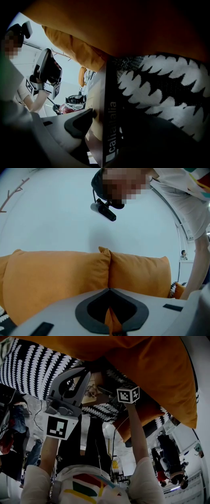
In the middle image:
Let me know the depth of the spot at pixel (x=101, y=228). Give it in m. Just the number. 0.394
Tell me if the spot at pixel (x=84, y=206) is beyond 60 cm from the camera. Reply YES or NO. NO
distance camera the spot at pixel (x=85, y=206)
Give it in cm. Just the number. 38.7
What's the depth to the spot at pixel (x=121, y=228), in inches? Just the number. 17.1
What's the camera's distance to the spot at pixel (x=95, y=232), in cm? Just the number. 38.1
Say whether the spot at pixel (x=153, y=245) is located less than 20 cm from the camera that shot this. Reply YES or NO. NO
